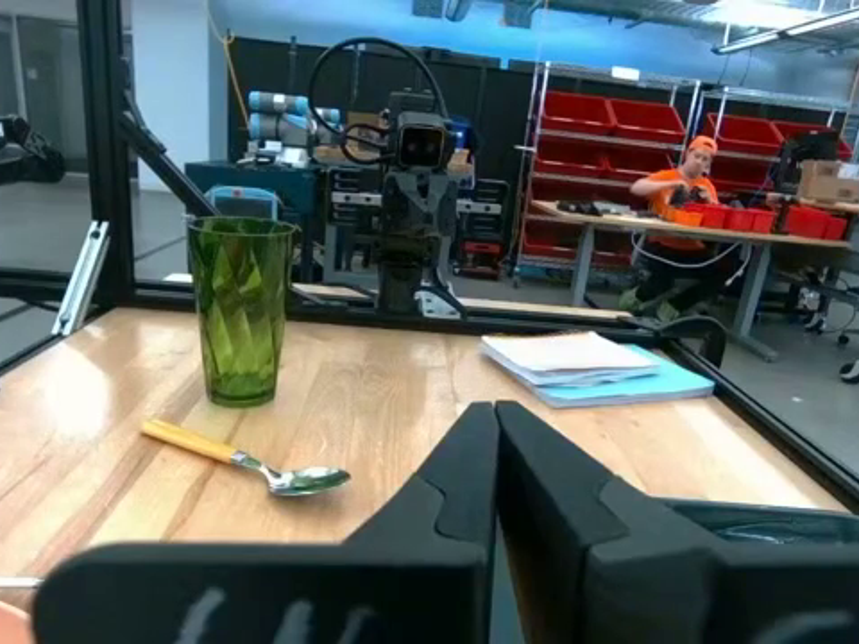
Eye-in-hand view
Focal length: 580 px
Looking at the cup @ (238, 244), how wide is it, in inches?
That'd be about 2.8 inches.
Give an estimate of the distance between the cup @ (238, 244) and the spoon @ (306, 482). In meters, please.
They're about 0.204 meters apart.
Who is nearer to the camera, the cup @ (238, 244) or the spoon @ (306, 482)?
The spoon sits closer.
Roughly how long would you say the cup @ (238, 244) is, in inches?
Around 6.6 inches, longest side.
